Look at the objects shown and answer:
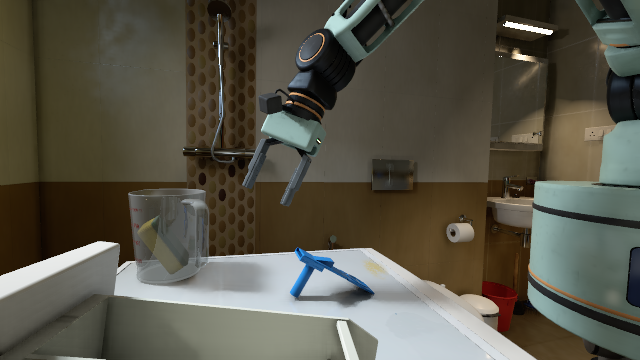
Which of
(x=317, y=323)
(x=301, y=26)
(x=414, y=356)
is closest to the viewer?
(x=317, y=323)

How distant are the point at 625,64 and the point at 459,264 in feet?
4.763

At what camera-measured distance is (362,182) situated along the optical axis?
4.860ft

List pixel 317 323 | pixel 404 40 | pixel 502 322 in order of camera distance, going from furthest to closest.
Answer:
pixel 502 322, pixel 404 40, pixel 317 323

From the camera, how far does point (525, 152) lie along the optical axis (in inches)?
83.64

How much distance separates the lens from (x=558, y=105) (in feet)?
6.704

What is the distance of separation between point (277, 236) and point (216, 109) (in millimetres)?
660

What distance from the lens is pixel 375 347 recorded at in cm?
23.6

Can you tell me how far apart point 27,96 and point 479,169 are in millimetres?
2165

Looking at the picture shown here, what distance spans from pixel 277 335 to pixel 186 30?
53.77 inches

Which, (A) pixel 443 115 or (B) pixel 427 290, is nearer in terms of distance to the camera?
(B) pixel 427 290

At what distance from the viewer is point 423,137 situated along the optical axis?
5.134 ft

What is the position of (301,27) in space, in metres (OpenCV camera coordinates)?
(-0.089, -0.733, 1.344)

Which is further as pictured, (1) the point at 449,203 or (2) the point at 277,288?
(1) the point at 449,203

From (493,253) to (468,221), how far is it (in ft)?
2.156

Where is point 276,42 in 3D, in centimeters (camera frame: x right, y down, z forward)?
(-20.5, -64.8, 131.7)

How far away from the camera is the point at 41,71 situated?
108.5 centimetres

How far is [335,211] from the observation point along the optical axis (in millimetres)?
1450

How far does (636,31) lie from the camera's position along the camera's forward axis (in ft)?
1.354

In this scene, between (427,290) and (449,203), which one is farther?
(449,203)

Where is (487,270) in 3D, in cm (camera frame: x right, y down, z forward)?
(125.6, 67.9, 209.6)

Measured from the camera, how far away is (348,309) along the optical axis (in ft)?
1.272

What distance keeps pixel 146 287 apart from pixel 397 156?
1.325 metres
